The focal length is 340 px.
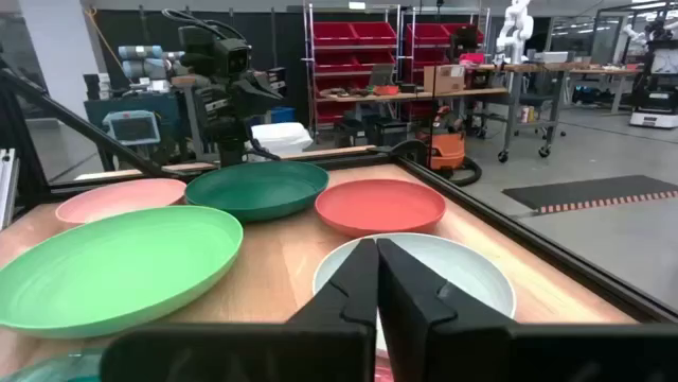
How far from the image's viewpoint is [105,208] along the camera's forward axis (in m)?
0.591

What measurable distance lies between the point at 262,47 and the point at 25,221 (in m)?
3.810

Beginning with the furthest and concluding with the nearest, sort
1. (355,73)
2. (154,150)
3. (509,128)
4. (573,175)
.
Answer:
1. (355,73)
2. (509,128)
3. (573,175)
4. (154,150)

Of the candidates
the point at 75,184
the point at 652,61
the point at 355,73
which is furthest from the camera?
the point at 652,61

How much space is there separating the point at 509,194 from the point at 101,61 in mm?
4661

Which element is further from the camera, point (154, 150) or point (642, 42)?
point (642, 42)

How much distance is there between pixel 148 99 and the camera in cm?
237.6

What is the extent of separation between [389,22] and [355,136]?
89.91 inches

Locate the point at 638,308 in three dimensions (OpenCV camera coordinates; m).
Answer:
(0.275, 0.106, 0.314)

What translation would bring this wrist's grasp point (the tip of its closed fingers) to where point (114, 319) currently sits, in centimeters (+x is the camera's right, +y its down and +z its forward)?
(-19.5, 8.5, 16.7)

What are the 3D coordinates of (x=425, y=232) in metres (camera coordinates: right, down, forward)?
(0.115, 0.054, 0.467)

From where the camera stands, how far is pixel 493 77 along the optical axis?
3.450 meters

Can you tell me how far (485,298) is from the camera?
0.331 meters

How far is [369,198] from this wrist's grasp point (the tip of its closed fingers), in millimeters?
475

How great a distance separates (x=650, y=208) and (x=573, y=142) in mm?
1909

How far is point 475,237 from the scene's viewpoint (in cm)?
45.6

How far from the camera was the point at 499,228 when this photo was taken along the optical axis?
47.2cm

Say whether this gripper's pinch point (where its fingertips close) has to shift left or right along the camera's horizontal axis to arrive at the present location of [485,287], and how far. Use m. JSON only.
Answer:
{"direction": "right", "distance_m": 0.136}

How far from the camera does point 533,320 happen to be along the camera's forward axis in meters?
0.309

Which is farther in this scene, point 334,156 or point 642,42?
point 642,42

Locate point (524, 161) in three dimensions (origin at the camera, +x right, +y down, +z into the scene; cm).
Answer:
(188.0, -32.1, 347.7)

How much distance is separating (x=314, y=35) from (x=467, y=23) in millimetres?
2303

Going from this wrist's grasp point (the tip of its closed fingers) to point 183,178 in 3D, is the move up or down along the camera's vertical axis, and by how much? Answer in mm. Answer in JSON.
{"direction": "up", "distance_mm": 47}

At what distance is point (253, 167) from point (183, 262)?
311mm

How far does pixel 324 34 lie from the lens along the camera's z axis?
153.50 inches

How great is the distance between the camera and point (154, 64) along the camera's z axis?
240.8 centimetres

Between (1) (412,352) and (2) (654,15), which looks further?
(2) (654,15)
